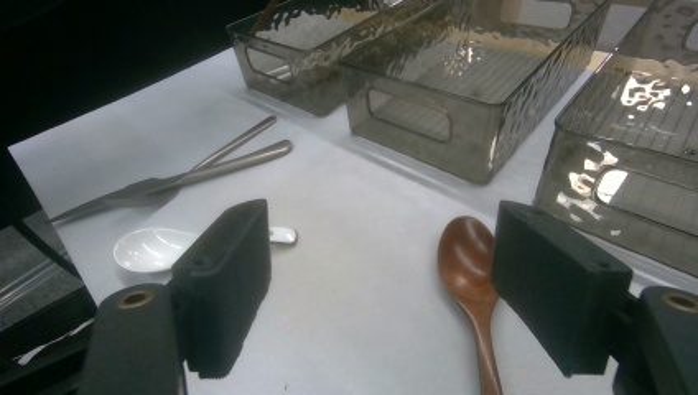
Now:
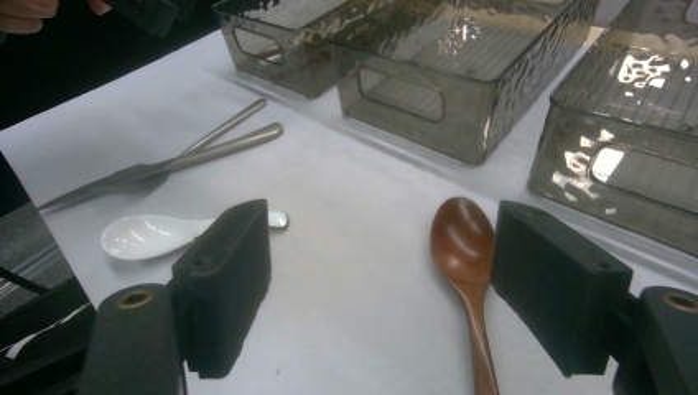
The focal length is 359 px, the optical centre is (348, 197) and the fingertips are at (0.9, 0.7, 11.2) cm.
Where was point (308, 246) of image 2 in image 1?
[316, 262]
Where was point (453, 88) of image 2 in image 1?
[460, 109]
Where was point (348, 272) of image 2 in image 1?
[355, 288]
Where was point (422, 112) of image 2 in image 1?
[429, 132]
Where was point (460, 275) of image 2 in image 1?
[466, 294]
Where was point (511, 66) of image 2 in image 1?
[516, 90]
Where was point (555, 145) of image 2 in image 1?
[560, 167]
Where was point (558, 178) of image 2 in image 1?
[563, 199]
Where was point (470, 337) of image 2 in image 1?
[477, 356]
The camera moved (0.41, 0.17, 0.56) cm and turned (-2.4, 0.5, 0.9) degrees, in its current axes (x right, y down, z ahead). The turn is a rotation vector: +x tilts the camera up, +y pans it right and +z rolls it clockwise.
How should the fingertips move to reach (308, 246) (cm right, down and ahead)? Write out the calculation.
Same point in image 1: (316, 262)
Lens distortion: small
Corrected for the turn = (316, 262) rotated by (2.4, -0.5, -0.9) degrees = (314, 247)
Shift in x = 314 - 308 = 6 px, too small to triangulate
Depth by eye ≈ 25.9 cm
Right of the camera = (x - centre x) * depth / focal length = (308 - 348) * 25.9 / 359 = -2.9 cm
Down from the camera = (y - centre y) * depth / focal length = (246 - 197) * 25.9 / 359 = 3.5 cm
Offset = (right, down, depth) - fingertips = (-2.9, 3.5, 25.9) - (0.9, 0.7, 11.2) = (-3.8, 2.8, 14.7) cm
Between the fingers? no
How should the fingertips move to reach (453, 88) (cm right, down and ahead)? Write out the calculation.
Same point in image 1: (460, 109)
Lens distortion: small
Corrected for the turn = (460, 109) rotated by (2.4, -0.5, -0.9) degrees = (456, 91)
Shift in x = 456 - 453 = 3 px, too small to triangulate
Depth by eye ≈ 25.0 cm
Right of the camera = (x - centre x) * depth / focal length = (453 - 348) * 25.0 / 359 = 7.3 cm
Down from the camera = (y - centre y) * depth / focal length = (88 - 197) * 25.0 / 359 = -7.6 cm
Offset = (right, down, depth) - fingertips = (7.3, -7.6, 25.0) - (0.9, 0.7, 11.2) = (6.4, -8.3, 13.8) cm
Between the fingers? no
